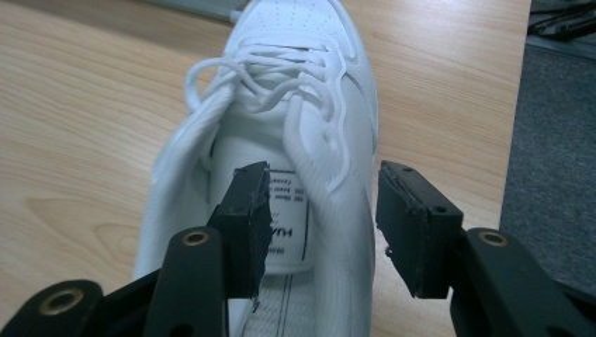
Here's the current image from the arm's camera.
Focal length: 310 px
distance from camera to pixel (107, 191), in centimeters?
From the lens, pixel (107, 191) is about 20.8 centimeters away.
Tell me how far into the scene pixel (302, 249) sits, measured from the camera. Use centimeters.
Pixel (302, 249) has a depth from the camera of 13.3 centimeters.
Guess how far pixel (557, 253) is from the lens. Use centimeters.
The camera is separated from pixel (557, 253) by 77.2 centimeters.
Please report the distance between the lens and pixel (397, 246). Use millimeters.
Relative to the camera, pixel (397, 246) sits at a depth of 88 millimeters.
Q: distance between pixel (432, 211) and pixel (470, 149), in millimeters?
The direct distance between pixel (432, 211) and pixel (470, 149) works out to 160 millimeters.
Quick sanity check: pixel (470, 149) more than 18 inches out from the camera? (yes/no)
No.
